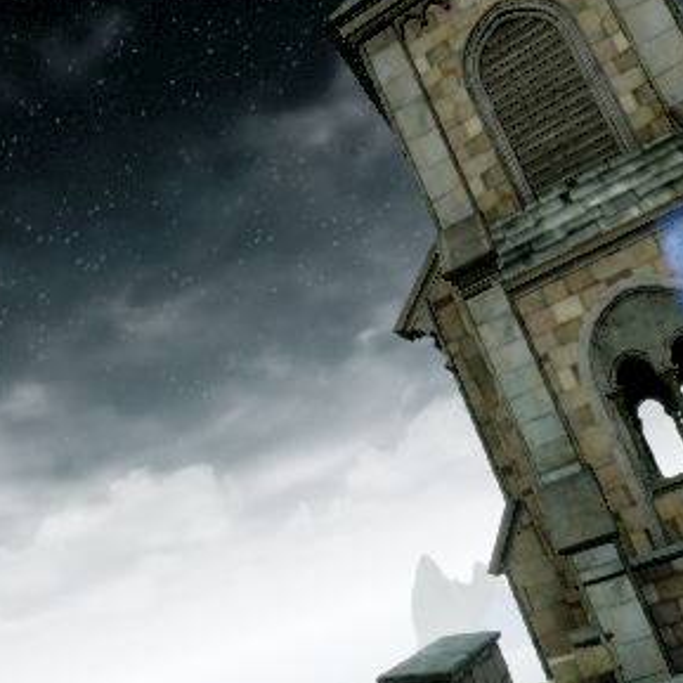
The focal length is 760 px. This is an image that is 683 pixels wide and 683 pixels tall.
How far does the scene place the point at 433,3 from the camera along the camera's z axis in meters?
15.9

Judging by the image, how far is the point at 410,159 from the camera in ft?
50.4

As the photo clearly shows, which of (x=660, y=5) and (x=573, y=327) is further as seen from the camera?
(x=660, y=5)

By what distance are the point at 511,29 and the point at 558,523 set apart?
9121mm

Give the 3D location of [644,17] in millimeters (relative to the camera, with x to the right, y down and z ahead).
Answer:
(5006, -5274, 14292)

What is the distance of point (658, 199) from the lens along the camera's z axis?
12598 millimetres

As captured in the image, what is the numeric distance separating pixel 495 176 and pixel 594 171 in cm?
169

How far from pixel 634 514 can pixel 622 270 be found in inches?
152

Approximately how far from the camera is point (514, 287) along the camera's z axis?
1315 centimetres

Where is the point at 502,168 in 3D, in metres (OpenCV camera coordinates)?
(2.81, -2.95, 14.58)

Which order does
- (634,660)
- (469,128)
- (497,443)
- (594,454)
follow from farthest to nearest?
(469,128)
(497,443)
(594,454)
(634,660)

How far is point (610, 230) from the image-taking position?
1281 cm

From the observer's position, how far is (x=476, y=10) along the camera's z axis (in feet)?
50.9

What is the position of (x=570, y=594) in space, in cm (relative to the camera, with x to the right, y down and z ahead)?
(382, 433, 1260)

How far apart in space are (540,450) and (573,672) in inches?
138

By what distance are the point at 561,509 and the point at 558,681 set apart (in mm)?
2681

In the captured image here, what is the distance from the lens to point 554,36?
14.9 meters

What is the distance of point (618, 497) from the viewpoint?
12030 millimetres

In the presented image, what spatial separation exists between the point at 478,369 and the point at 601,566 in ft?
13.7

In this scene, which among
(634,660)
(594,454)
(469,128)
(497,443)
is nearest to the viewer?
(634,660)

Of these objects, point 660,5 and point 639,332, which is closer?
point 639,332

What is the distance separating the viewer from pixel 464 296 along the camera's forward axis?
1336 centimetres

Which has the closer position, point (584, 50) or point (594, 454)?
point (594, 454)
